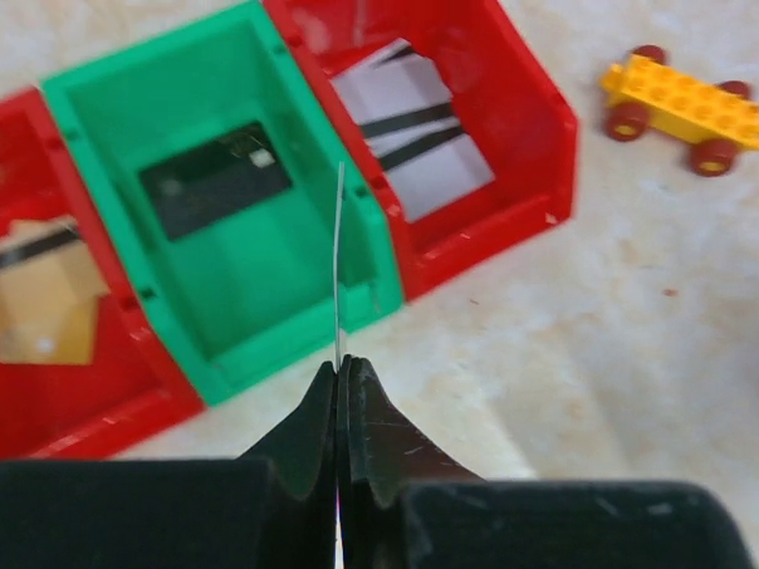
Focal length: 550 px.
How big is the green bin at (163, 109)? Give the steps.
Real size ≈ 18.1 cm
Edges: (152, 39), (308, 352)
Size in pixels = √((308 - 152)² + (352 - 39)²) = 350 px
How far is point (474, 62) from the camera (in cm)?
33.3
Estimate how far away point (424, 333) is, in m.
0.34
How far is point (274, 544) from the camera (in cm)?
3.9
